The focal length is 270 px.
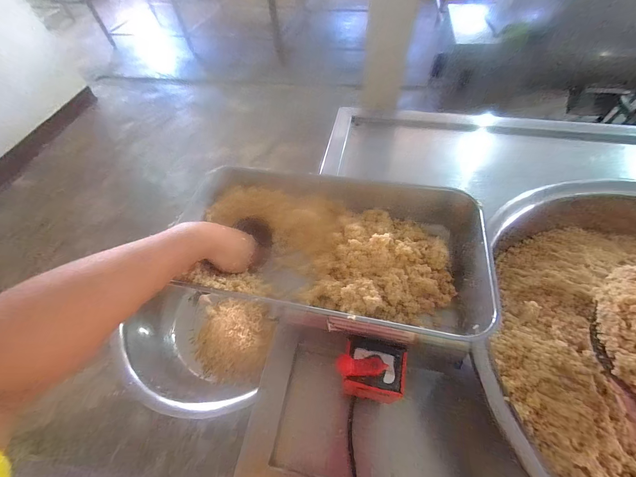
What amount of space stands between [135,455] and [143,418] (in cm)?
12.3

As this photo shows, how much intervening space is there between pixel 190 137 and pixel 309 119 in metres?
0.970

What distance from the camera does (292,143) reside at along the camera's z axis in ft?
7.415

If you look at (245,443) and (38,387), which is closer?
(38,387)

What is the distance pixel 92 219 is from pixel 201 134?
95.2 cm

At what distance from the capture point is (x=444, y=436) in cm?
60.7

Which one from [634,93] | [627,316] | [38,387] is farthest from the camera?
[634,93]

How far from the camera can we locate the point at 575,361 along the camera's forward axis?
0.362m

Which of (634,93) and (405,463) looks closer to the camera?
(405,463)

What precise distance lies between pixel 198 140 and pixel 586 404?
2.359m

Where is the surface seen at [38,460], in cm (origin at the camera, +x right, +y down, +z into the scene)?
(-109.2, 86.6, 106.5)

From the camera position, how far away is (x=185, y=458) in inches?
42.50

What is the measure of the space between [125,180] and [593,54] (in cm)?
329.4

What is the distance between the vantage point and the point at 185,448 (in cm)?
109.3

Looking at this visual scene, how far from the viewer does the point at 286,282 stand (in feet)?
1.206

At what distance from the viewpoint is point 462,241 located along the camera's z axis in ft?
1.173

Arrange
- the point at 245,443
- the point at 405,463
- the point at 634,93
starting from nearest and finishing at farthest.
the point at 245,443 → the point at 405,463 → the point at 634,93

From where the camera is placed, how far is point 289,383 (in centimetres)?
50.5

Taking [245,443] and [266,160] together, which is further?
[266,160]

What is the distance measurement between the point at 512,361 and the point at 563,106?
8.322 ft

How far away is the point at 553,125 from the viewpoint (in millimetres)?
878

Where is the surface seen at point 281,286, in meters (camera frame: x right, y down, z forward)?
(-0.049, 0.063, 0.364)

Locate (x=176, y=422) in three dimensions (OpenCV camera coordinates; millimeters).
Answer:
(-587, 765, 1134)
